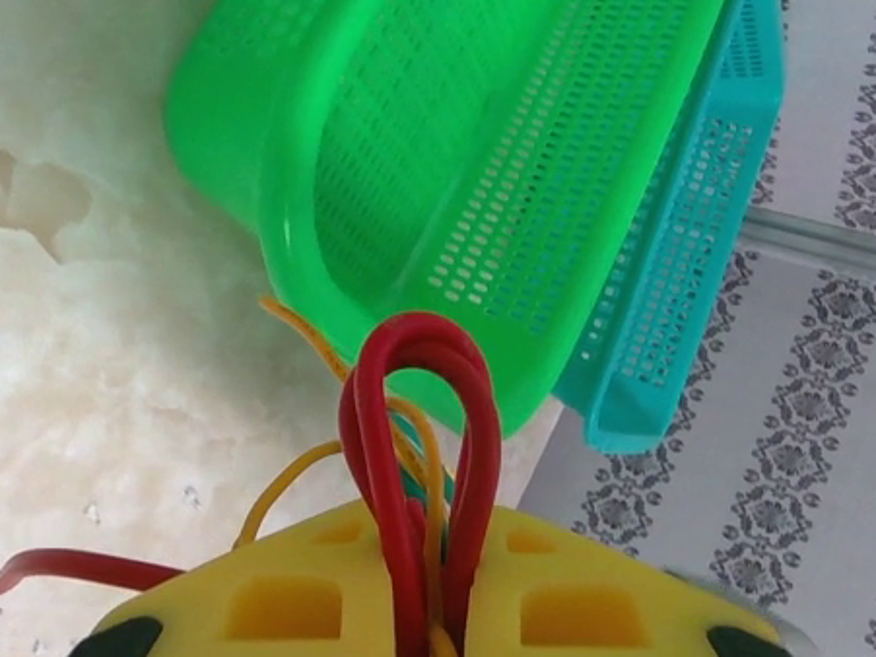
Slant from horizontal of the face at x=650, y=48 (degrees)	76
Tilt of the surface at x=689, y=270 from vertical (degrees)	7
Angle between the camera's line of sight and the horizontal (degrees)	27
